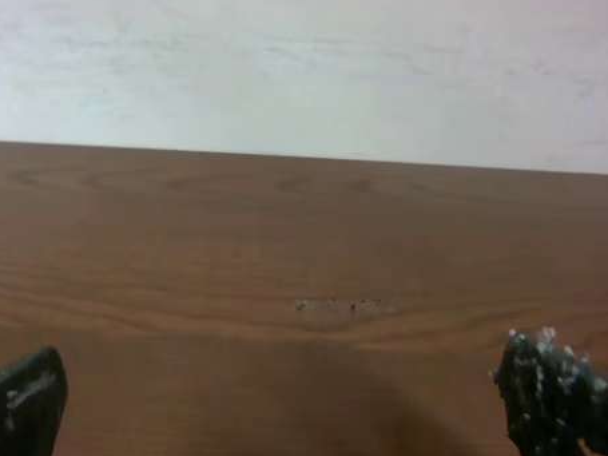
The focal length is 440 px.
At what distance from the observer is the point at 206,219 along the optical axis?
454 millimetres

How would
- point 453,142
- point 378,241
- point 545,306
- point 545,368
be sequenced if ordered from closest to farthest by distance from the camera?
point 545,368
point 545,306
point 378,241
point 453,142

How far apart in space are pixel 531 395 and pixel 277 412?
21.3 centimetres

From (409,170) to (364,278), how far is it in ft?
0.83

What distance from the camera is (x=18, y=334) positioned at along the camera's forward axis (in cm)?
29.9

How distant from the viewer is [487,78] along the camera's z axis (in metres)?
0.54

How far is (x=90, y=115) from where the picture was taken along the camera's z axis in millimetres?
560

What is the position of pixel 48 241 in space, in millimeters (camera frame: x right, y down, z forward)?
(-245, 13, 396)

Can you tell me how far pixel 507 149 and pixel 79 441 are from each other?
22.63 inches

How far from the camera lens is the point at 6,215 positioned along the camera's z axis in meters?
0.42

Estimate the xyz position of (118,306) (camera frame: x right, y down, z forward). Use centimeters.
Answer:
(-14.8, 6.3, 33.5)

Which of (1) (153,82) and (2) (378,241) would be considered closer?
(2) (378,241)

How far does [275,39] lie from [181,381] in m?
0.41

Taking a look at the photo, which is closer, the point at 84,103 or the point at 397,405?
the point at 397,405

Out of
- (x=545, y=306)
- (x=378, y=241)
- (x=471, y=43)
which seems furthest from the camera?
(x=471, y=43)

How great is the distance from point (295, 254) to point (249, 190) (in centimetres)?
13.6

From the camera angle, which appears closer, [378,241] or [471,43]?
[378,241]

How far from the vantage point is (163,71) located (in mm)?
532

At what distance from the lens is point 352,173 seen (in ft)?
1.89

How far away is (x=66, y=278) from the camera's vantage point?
35.6 cm

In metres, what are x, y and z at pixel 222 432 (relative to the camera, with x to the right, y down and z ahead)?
(-0.049, 0.123, 0.256)

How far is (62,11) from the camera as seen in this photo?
19.50 inches

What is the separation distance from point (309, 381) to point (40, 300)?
22.3 cm
